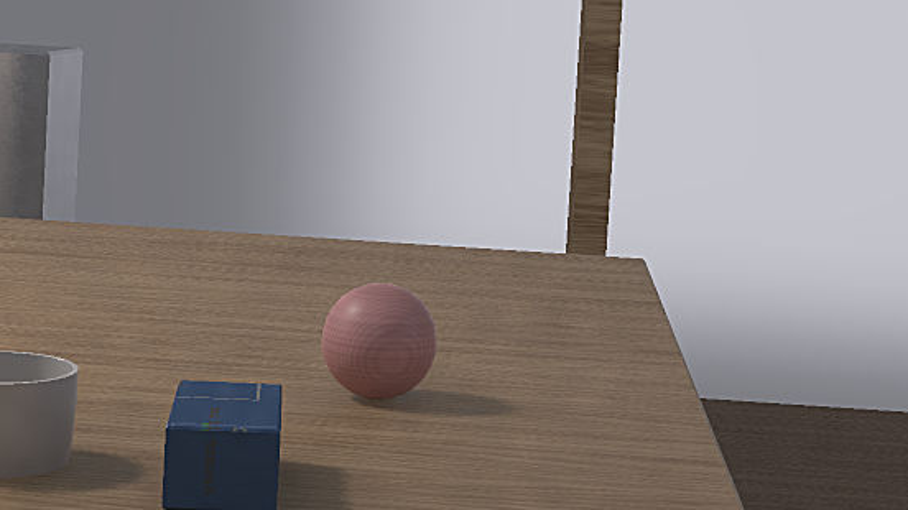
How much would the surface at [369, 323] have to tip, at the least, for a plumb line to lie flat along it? about 27 deg
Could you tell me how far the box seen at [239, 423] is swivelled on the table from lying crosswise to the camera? about 85 deg
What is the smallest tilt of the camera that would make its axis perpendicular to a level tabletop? about 82 deg
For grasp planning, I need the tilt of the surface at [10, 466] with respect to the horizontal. about 84 deg
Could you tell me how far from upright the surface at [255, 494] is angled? about 0 deg
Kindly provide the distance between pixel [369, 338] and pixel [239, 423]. about 14.4 cm
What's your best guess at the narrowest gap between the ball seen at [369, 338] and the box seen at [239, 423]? about 8.4 cm
